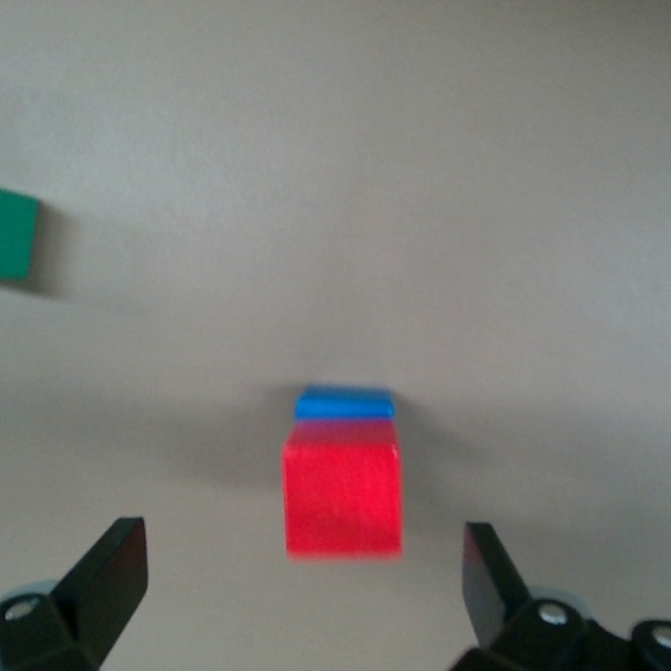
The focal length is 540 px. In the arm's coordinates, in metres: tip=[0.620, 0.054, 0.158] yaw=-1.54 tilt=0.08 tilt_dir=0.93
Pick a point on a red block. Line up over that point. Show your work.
Red block: at (343, 491)
Spot straight below the gripper: (325, 480)
Gap right in the image ≈ 0.007 m
Gap up in the image ≈ -0.004 m
Image right, in the arm's axes = (cos(yaw), sin(yaw)) = (cos(-1.54), sin(-1.54)) = (0.031, -1.000)
Image up, in the arm's axes = (-sin(yaw), cos(yaw)) = (1.000, 0.031)
Move = gap right × image right + gap up × image up = 0.007 × (0.031, -1.000) + (-0.004) × (1.000, 0.031) = (-0.004, -0.007) m
New position = tip + move = (0.620, 0.054) + (-0.004, -0.007) = (0.616, 0.047) m
Length of the move = √((-0.004)² + (-0.007)²) = 0.008 m
Lined up to begin with (within 0.02 m)? 0.008 < 0.02, so yes
